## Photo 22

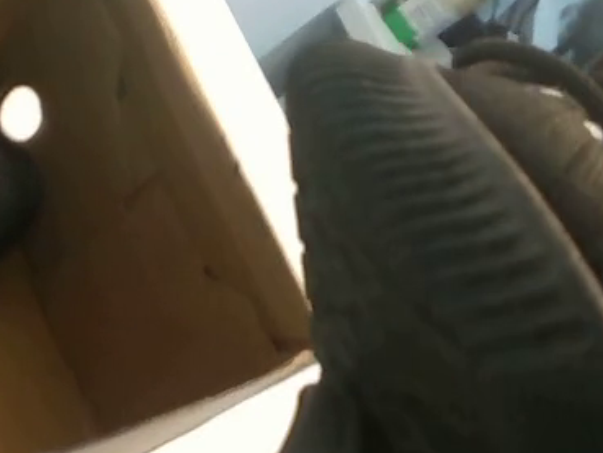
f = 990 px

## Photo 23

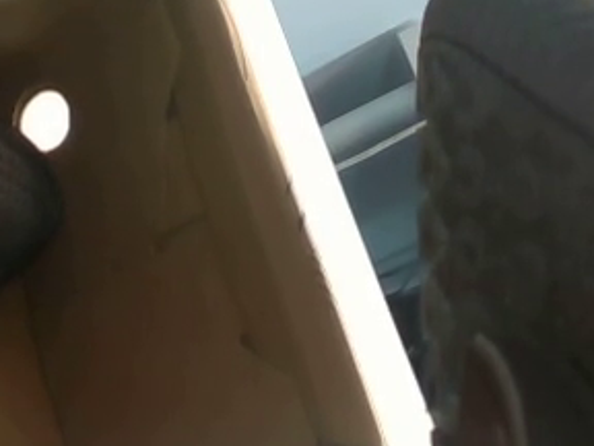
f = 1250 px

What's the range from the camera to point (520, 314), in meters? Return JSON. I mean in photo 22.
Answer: {"answer_m": 0.089}
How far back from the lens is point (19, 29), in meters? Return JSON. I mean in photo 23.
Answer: {"answer_m": 0.479}
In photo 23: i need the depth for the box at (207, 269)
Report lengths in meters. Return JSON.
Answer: {"answer_m": 0.454}
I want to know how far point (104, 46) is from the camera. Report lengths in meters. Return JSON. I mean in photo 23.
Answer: {"answer_m": 0.487}
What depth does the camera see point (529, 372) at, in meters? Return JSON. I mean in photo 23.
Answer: {"answer_m": 0.102}
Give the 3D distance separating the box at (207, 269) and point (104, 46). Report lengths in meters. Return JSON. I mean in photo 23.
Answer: {"answer_m": 0.102}
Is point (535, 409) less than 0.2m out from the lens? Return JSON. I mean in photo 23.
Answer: {"answer": true}
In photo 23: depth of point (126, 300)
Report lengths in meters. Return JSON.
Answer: {"answer_m": 0.466}
